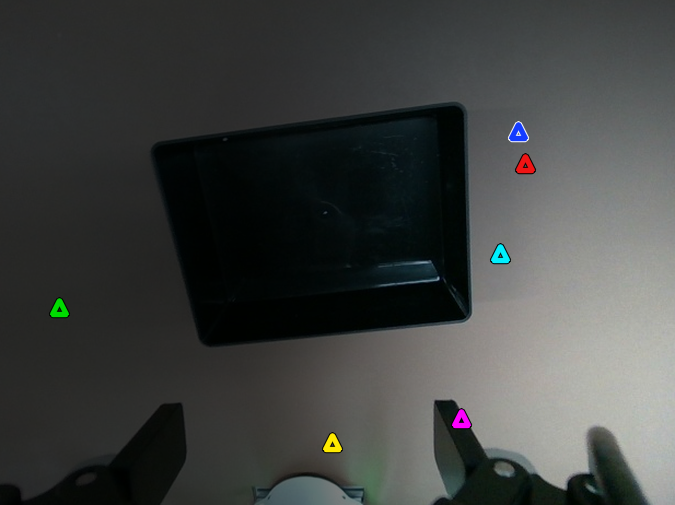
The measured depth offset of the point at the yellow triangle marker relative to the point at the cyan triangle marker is 4 in.
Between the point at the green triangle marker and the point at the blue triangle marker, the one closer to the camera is the point at the blue triangle marker.
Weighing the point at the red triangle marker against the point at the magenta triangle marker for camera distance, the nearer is the point at the magenta triangle marker.
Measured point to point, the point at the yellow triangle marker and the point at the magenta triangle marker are 24 in apart.
